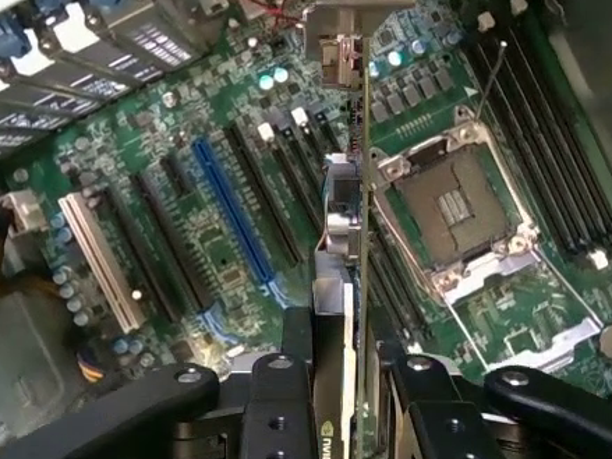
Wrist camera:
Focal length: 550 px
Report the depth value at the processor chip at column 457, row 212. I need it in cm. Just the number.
31.7
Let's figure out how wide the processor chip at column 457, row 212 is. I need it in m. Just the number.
0.049
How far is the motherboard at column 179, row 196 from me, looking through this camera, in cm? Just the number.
31.4
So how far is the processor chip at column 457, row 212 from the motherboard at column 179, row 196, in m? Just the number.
0.161
